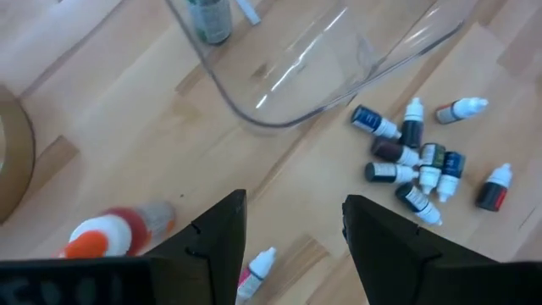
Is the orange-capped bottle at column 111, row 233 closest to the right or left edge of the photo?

left

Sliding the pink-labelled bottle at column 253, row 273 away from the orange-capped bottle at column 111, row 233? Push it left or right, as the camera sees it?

right

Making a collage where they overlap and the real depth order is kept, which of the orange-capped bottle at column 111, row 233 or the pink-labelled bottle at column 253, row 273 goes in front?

the orange-capped bottle

